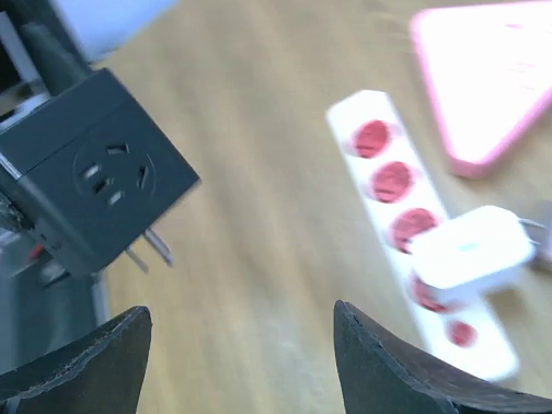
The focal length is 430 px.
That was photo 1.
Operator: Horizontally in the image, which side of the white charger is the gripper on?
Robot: Left
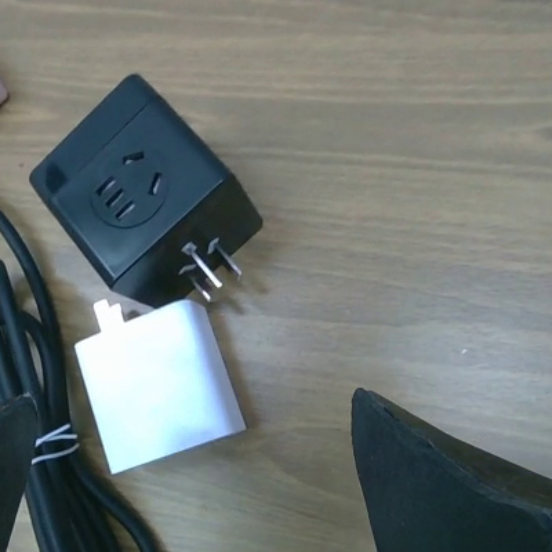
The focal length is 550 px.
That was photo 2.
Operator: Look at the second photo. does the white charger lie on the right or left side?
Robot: Left
